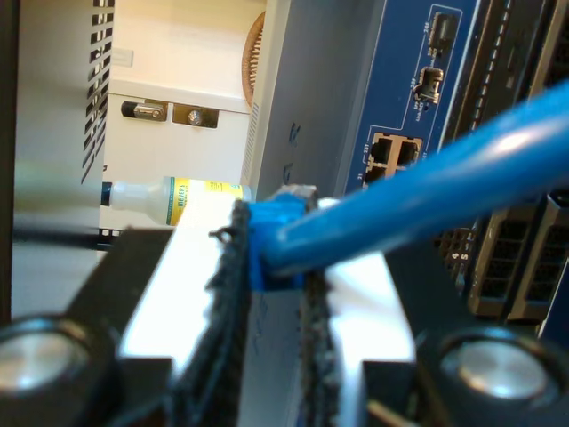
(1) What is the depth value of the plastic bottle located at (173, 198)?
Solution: 72.9 cm
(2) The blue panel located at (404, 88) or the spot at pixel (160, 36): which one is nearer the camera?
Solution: The blue panel located at (404, 88)
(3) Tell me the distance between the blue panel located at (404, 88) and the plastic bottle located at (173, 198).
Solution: 52.0 cm
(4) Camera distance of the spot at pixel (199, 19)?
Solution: 252.5 cm
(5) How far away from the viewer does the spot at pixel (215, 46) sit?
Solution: 256.3 cm
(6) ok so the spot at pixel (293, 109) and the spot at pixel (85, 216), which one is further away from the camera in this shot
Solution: The spot at pixel (85, 216)
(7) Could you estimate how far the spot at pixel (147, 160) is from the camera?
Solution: 263.8 cm
